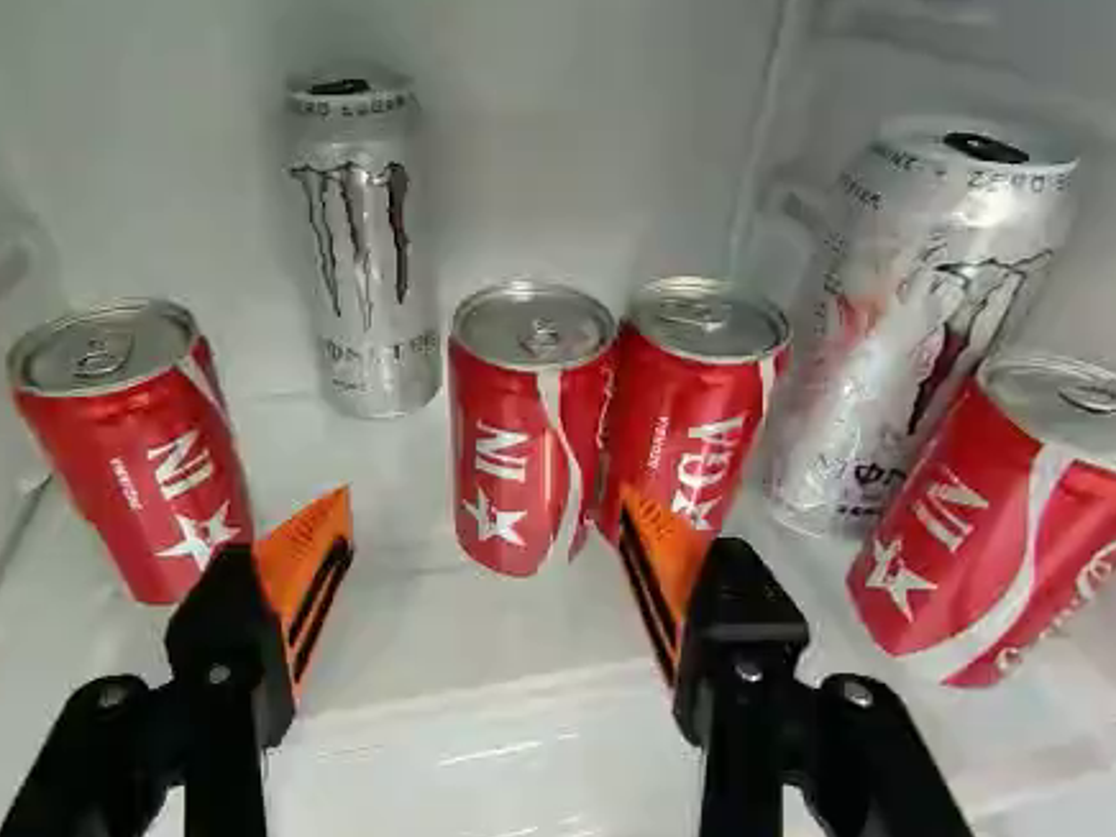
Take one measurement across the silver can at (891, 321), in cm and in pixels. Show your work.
Actual size ≈ 15.6 cm
Endpoints: (786, 520), (996, 124)
Size in pixels = √((996 - 786)² + (520 - 124)²) = 448 px
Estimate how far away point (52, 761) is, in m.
0.103
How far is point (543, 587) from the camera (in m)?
0.242
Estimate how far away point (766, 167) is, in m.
0.330
